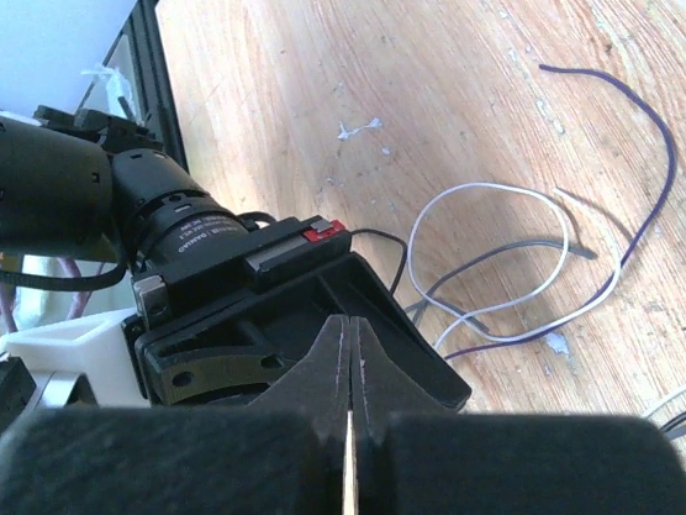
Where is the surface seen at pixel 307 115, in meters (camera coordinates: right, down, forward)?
(-0.027, -0.109, 0.378)

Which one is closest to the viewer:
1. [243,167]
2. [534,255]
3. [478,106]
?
[534,255]

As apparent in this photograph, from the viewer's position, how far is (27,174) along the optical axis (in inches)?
7.70

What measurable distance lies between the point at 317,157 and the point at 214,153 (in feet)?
0.487

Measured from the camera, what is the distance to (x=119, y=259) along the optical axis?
23.2 cm

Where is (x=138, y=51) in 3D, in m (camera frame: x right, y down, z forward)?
(-0.258, -0.261, 0.627)

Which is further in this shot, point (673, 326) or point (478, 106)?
point (478, 106)

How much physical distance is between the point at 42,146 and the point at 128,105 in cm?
45.1

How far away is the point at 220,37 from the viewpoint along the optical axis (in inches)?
19.49

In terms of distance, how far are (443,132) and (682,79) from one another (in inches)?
4.76

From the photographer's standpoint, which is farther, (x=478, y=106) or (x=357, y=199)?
(x=357, y=199)

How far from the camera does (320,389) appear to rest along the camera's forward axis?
0.293 feet

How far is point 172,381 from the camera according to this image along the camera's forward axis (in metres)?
0.172

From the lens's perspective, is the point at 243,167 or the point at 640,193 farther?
the point at 243,167

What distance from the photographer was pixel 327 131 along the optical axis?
0.359 metres

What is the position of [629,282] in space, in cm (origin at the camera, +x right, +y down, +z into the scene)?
(12.6, 1.1, 20.6)

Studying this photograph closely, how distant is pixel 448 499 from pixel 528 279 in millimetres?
225

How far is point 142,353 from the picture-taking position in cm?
17.2

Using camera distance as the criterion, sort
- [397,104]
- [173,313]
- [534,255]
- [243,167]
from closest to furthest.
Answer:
[173,313] → [534,255] → [397,104] → [243,167]

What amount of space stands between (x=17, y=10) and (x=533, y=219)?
72.8 centimetres

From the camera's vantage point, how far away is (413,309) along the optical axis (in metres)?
0.282

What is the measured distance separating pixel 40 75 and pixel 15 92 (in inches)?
1.94

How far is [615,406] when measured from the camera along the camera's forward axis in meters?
0.202
